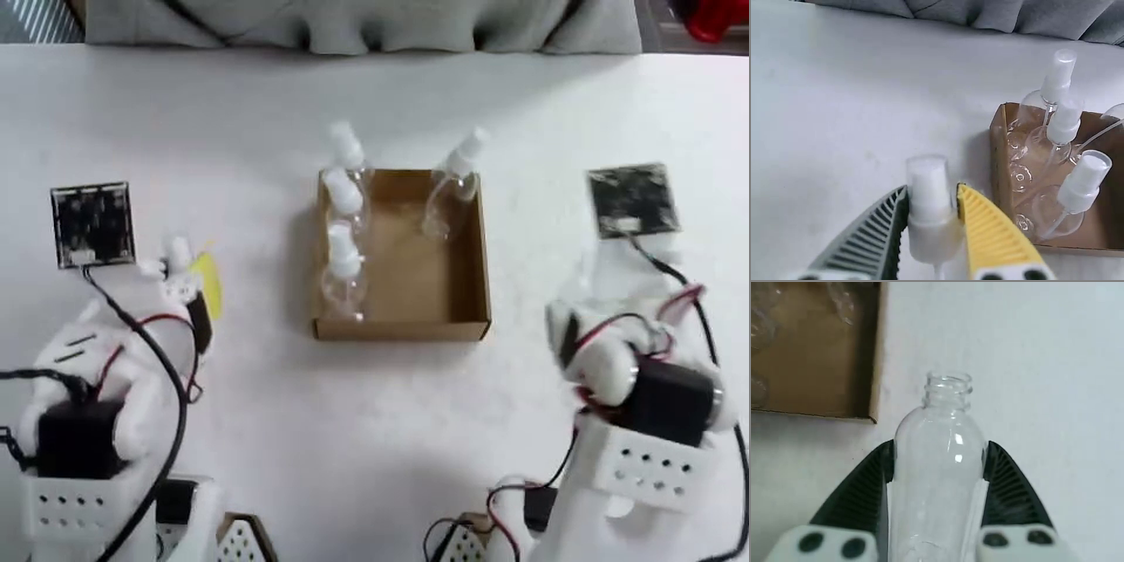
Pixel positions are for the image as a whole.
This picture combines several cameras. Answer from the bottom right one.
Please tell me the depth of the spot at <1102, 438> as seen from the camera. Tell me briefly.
I'd say 31.7 cm.
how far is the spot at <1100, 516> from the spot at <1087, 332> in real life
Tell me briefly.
Roughly 22.5 cm in a straight line.
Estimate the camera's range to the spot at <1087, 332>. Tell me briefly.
Approximately 33.6 cm.
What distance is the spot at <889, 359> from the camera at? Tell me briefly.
I'd say 29.1 cm.
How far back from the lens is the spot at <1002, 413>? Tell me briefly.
I'd estimate 30.3 cm.
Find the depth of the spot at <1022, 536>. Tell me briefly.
7.7 cm from the camera.
